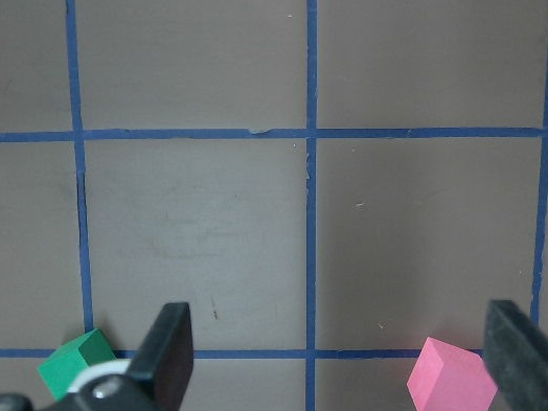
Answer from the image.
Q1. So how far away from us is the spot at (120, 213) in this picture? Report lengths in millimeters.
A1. 514

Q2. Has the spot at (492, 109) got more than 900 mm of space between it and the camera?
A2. No.

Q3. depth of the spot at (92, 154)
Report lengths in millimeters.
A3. 506

